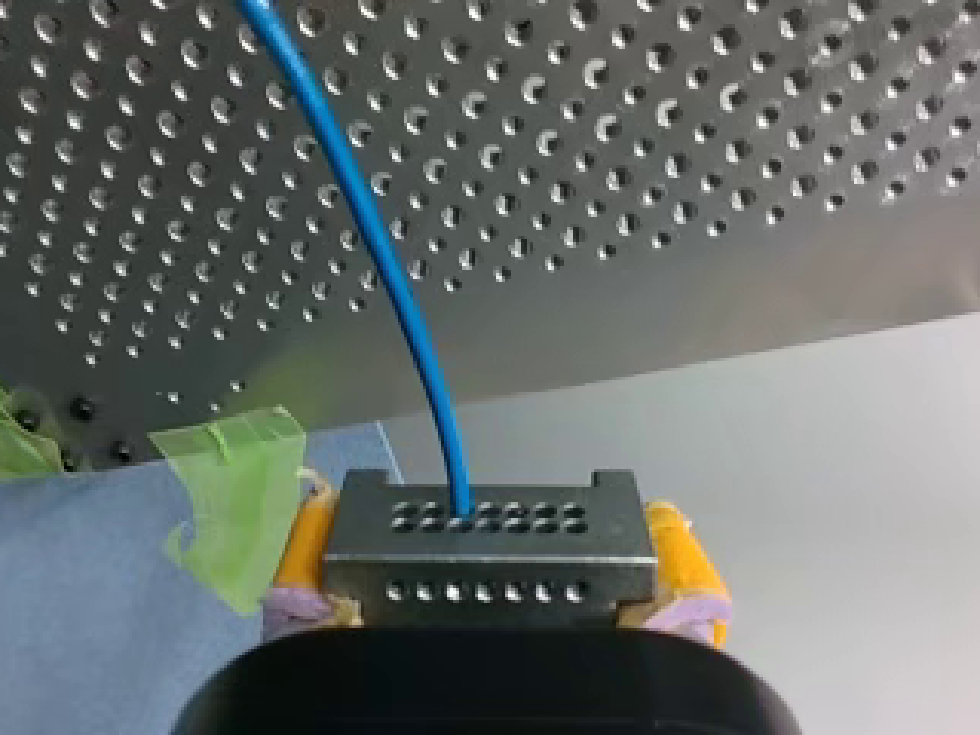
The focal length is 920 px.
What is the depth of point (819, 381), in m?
0.417
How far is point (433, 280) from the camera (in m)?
0.356
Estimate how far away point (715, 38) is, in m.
0.284
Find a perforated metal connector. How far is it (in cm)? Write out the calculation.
Pixel: (531, 565)
Endpoints: (329, 549), (650, 549)
Size in pixels = 650 − 329 = 321 px
True size ≈ 3.9 cm
Distance = focal length × true size / size in pixels = 920 × 3.9 / 321 = 11.2 cm
